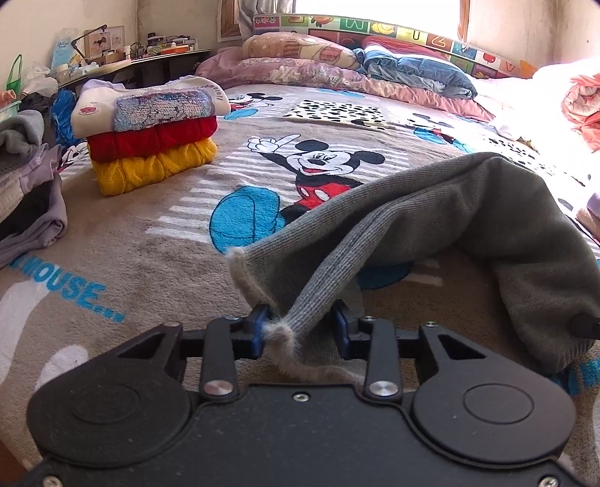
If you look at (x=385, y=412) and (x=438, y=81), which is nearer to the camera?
(x=385, y=412)

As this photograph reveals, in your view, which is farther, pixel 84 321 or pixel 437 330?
pixel 84 321

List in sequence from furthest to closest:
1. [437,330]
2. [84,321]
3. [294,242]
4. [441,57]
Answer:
1. [441,57]
2. [84,321]
3. [294,242]
4. [437,330]

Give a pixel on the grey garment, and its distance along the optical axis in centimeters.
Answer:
(431, 210), 19.6 centimeters

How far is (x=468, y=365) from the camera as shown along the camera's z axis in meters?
0.06

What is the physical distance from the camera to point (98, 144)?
0.918 ft

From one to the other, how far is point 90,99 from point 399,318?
44.9 cm

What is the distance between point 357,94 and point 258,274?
1.14 meters

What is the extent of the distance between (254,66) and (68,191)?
1107mm

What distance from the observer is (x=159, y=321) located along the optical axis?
18.8 centimetres

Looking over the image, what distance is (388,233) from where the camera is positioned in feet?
0.60

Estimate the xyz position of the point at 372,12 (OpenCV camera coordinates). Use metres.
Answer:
(0.432, -1.381, 1.220)

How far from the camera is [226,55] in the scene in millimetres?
1226

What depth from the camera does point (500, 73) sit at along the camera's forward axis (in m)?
1.20

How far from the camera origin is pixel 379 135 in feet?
1.90

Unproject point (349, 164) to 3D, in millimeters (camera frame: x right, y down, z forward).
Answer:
(76, -122, 424)

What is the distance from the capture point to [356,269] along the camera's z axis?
145 mm

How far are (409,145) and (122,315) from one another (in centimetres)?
58.4
